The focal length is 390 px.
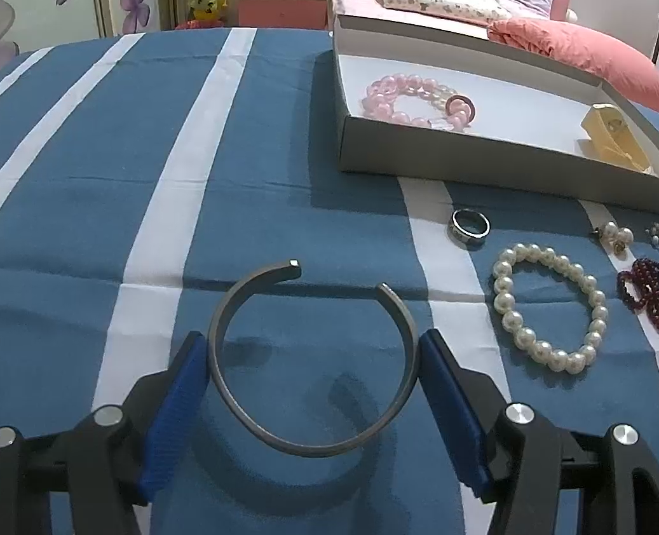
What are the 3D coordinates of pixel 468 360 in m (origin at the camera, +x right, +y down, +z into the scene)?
(0.055, 0.037, 0.146)

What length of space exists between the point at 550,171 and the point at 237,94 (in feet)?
0.718

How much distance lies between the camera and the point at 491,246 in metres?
0.187

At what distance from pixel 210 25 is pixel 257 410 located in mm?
2017

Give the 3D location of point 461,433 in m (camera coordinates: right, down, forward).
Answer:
(0.030, 0.038, 0.080)

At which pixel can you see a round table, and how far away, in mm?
(63,183), 185 mm

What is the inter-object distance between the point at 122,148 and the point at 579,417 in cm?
28.0

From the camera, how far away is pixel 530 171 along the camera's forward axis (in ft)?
0.670

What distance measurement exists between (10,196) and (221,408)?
18.5 cm

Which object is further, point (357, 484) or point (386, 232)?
point (386, 232)

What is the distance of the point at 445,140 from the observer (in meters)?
0.190

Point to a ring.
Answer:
[469, 227]

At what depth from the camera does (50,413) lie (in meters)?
0.110

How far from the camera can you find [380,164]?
0.205 meters

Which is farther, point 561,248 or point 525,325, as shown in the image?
point 561,248

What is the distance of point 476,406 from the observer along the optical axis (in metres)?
0.080

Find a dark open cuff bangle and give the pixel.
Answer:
[253, 415]

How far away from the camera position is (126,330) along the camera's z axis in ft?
0.451

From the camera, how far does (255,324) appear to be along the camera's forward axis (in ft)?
0.483

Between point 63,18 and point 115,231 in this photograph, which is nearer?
point 115,231
